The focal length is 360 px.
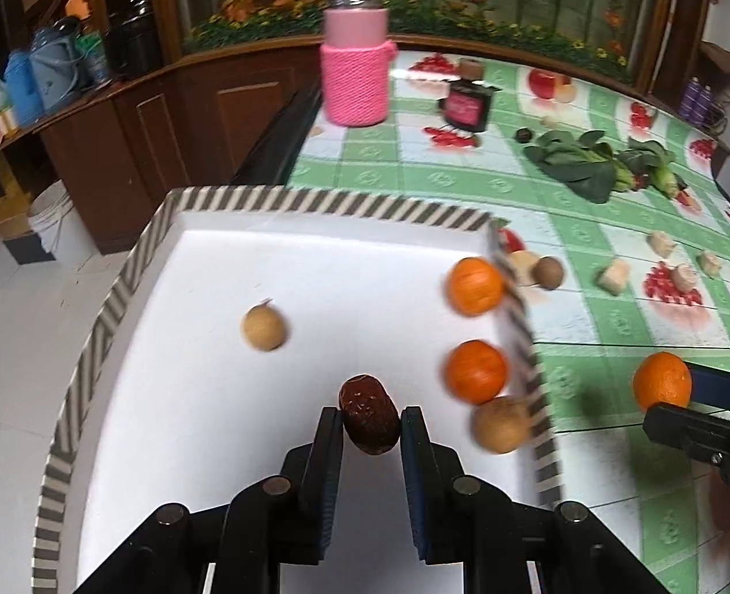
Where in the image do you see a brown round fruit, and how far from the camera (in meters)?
(549, 271), 0.222 meters

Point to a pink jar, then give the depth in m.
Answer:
(355, 55), 0.312 m

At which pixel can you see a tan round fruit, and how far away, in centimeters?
[501,424], 14.5 centimeters

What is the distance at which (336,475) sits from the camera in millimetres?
89

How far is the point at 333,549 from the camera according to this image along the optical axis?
12.5 centimetres

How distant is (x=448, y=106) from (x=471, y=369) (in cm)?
35.4

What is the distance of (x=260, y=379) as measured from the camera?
0.571 ft

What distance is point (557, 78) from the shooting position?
43.3cm

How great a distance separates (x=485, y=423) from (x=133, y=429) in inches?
6.94

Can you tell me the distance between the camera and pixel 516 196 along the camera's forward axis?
0.992ft

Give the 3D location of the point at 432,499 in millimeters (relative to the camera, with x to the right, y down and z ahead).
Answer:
(16, 46, 72)

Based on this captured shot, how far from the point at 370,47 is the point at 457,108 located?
129 mm

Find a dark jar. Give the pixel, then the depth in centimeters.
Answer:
[466, 106], 36.7 centimeters

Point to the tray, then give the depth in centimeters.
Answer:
[322,201], 22.4 centimeters

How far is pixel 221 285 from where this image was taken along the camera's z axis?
20.9 cm

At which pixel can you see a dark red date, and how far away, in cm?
[368, 413], 11.5 cm

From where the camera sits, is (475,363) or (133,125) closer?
(475,363)

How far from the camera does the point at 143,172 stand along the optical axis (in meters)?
1.098

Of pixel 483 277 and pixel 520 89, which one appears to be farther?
pixel 520 89

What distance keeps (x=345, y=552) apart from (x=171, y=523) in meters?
0.096

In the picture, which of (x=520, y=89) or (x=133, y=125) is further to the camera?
(x=133, y=125)

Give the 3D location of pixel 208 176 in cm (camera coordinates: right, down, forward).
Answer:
(-64.1, -50.3, 130.7)

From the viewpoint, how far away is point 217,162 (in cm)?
125.6
